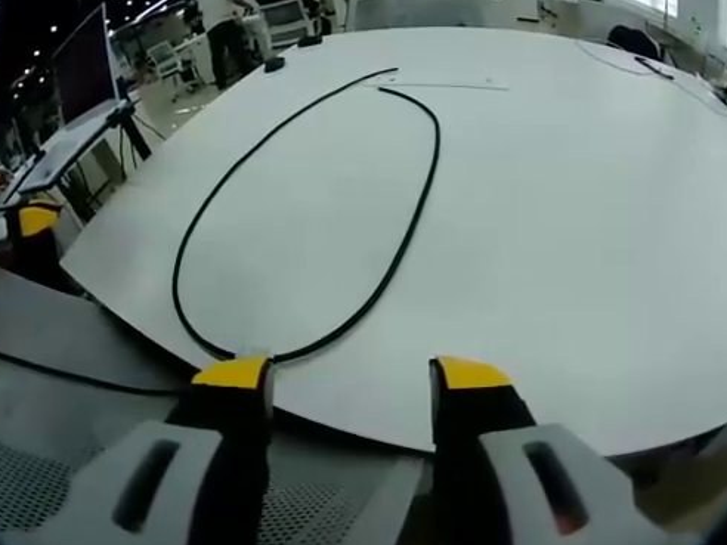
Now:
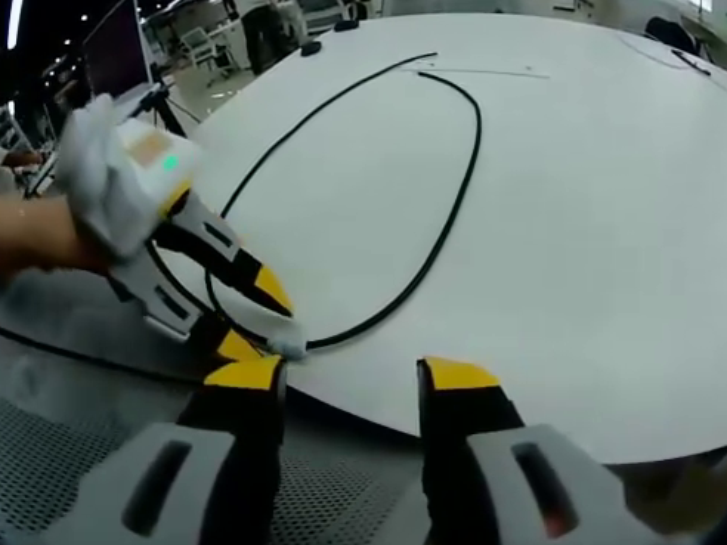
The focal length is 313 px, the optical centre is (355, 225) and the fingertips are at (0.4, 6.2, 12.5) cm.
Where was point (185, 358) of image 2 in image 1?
[160, 371]
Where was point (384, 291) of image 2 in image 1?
[348, 304]
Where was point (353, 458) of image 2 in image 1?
[319, 467]
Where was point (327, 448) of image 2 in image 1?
[293, 458]
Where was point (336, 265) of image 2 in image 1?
[299, 279]
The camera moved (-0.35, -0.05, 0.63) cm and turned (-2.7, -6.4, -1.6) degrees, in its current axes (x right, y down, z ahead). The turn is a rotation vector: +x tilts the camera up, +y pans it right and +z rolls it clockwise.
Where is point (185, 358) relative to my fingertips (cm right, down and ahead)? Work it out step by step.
Match in image 1: (160, 371)
Lens distortion: too large to triangulate
Estimated depth ≈ 23.9 cm
Right of the camera ≈ -15.8 cm
Down from the camera ≈ 12.3 cm
Offset = (right, down, depth) - fingertips = (-15.8, 12.3, 23.9) - (0.4, 6.2, 12.5) = (-16.2, 6.1, 11.4) cm
Between the fingers? no
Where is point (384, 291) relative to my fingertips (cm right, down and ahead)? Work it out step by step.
Match in image 1: (348, 304)
Lens distortion: small
With the camera's turn undone = (348, 304) rotated by (2.7, 6.4, 1.6) degrees = (381, 289)
Shift in x = 381 - 384 = -3 px, too small to triangulate
Estimated depth ≈ 25.3 cm
Right of the camera ≈ 2.4 cm
Down from the camera ≈ 5.5 cm
Offset = (right, down, depth) - fingertips = (2.4, 5.5, 25.3) - (0.4, 6.2, 12.5) = (2.0, -0.7, 12.8) cm
Between the fingers? no
